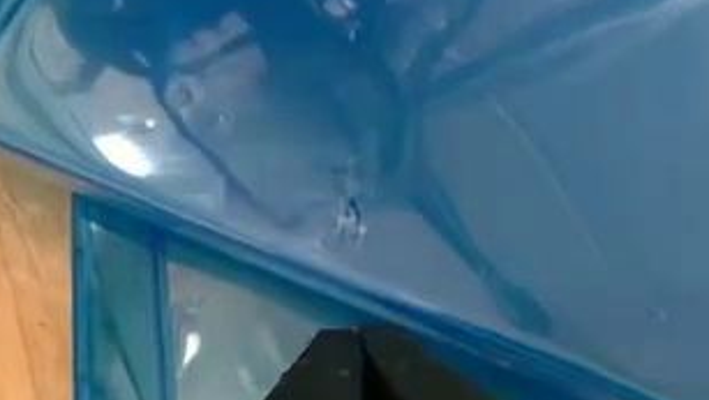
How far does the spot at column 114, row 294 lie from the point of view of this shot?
It's about 13.2 cm away.

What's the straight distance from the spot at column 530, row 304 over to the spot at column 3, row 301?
About 9.7 cm apart.

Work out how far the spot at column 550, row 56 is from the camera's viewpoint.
Maybe 14.6 cm.

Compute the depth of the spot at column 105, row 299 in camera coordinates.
About 13.1 cm.

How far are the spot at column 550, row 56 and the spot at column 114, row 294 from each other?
Roughly 9.3 cm.

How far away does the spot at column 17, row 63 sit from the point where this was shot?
The depth is 13.8 cm.

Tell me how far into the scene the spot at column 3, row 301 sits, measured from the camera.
13.7 cm or so.

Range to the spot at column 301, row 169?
It's 13.5 cm away.

